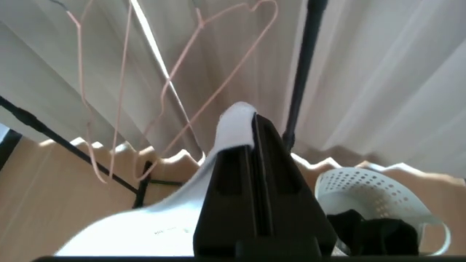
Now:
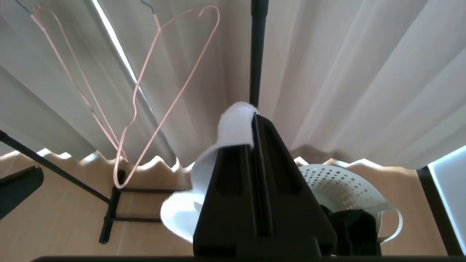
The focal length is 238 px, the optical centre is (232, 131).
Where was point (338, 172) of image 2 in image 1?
[374, 177]
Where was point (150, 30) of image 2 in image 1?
[184, 24]
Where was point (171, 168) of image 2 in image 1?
[197, 162]
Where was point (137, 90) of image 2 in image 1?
[168, 86]
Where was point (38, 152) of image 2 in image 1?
[72, 141]
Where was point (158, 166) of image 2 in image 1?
[184, 159]
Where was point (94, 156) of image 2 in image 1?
[123, 146]
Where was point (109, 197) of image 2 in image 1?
[137, 188]
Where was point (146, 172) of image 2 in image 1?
[172, 165]
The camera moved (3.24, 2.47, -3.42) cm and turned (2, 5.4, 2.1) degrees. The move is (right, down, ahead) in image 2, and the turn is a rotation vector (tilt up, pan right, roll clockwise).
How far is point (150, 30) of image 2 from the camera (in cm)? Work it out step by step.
In image 1: (184, 24)
Lens distortion: small
With the camera's turn undone = (184, 24) rotated by (-2, -5.4, -2.1) degrees = (157, 34)
Parallax in x = 157 - 150 = 7 px, too small to triangulate
Estimated depth ≈ 65.9 cm
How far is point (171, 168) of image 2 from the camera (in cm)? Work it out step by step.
In image 1: (197, 162)
Lens distortion: small
With the camera's turn undone = (197, 162) rotated by (-2, -5.4, -2.1) degrees = (175, 173)
Parallax in y = 173 - 168 = 5 px, too small to triangulate
Estimated depth ≈ 148.0 cm
